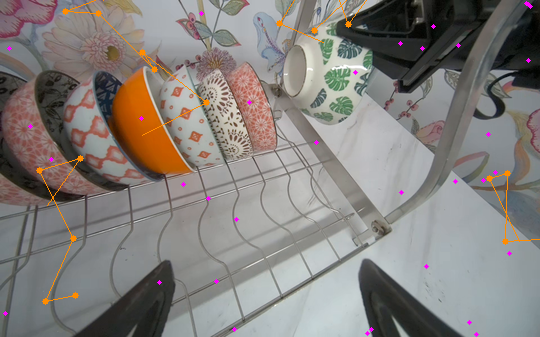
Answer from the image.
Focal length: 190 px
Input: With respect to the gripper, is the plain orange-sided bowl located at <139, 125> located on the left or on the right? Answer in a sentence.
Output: That's left.
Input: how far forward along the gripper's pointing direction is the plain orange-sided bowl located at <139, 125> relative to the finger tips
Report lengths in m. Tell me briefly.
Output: The plain orange-sided bowl located at <139, 125>: 0.100 m.
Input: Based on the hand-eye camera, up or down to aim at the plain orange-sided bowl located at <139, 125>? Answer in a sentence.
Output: Camera frame says up.
